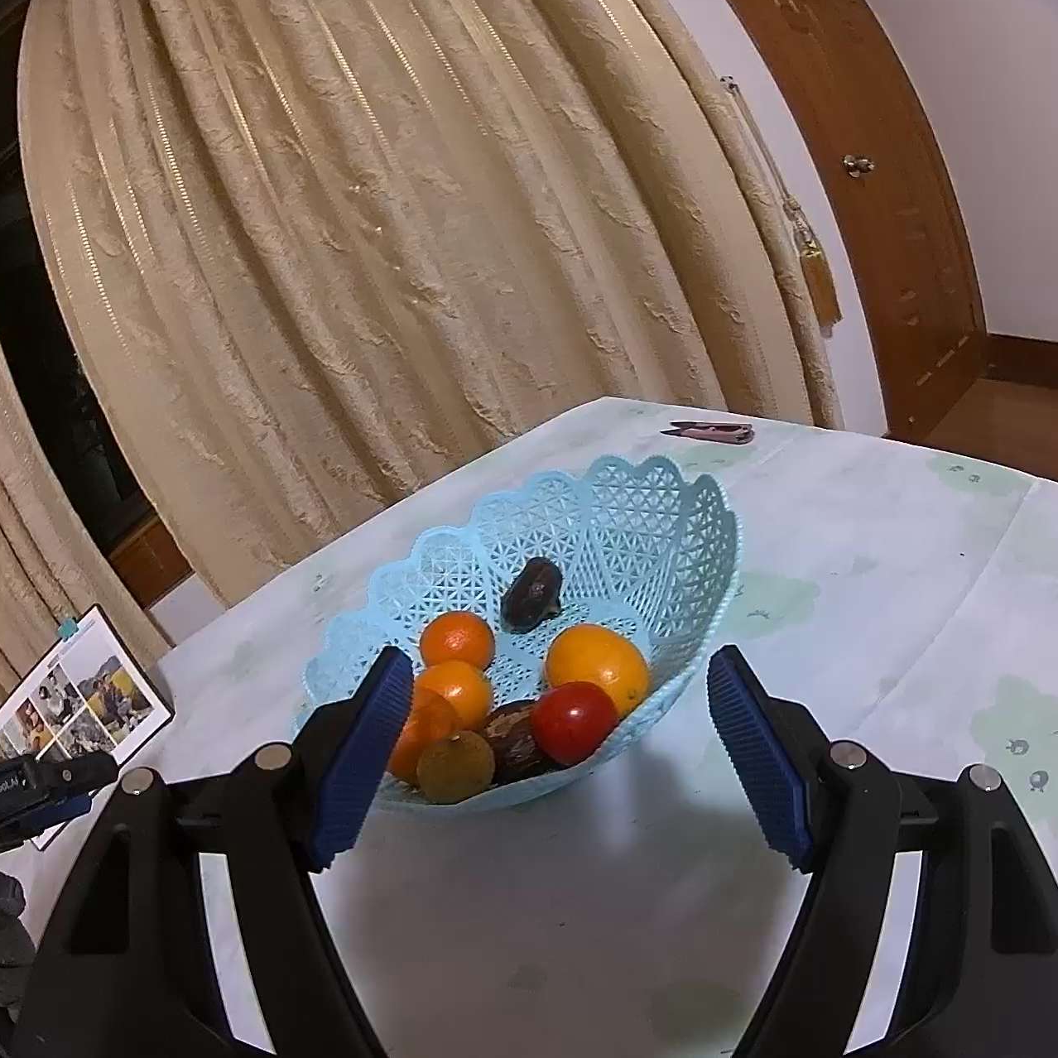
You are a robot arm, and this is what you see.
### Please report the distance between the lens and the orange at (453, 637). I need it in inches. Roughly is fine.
10 in

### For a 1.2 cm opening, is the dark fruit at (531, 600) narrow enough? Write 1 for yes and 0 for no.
0

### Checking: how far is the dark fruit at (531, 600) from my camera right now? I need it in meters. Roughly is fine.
0.26 m

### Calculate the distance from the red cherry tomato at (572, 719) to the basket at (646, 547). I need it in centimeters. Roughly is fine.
12 cm

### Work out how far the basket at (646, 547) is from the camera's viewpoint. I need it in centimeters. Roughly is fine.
26 cm

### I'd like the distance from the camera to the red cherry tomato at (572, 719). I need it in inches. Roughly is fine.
6 in

